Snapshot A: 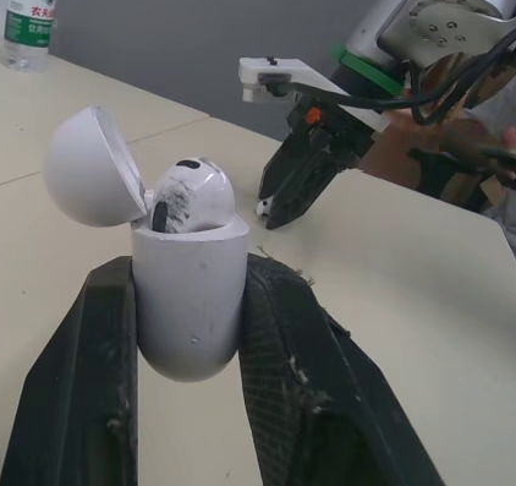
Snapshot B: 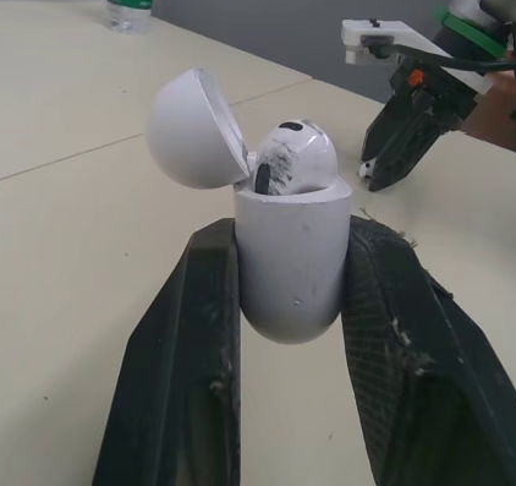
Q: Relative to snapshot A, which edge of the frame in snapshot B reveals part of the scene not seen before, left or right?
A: Left
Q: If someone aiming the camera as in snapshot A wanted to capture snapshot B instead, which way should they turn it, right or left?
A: Left
